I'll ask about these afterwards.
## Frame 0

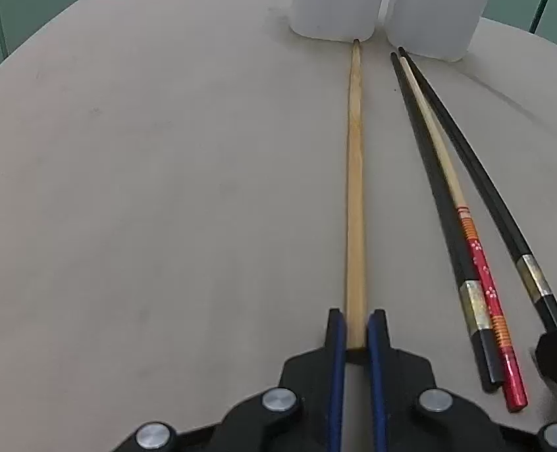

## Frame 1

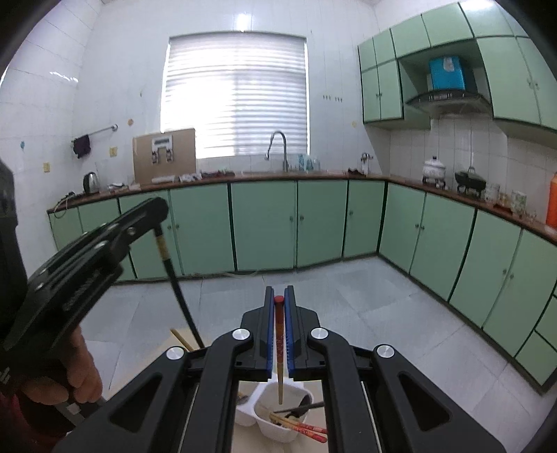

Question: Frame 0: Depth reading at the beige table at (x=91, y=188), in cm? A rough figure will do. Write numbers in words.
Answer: sixteen centimetres

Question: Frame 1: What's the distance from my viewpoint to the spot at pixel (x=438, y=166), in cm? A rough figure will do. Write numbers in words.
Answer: one hundred thirty-four centimetres

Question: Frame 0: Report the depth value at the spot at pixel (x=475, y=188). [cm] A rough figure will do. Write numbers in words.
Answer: seventeen centimetres

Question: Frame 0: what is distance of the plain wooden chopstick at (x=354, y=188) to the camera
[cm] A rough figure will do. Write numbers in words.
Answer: sixteen centimetres

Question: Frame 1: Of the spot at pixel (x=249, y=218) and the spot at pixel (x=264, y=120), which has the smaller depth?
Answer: the spot at pixel (x=249, y=218)

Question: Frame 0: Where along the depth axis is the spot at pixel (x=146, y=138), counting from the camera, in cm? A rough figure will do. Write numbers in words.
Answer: nineteen centimetres

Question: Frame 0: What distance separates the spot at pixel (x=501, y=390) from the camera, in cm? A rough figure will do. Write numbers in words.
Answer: eleven centimetres

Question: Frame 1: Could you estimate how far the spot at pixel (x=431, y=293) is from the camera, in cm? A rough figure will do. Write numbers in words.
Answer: one hundred thirty-five centimetres

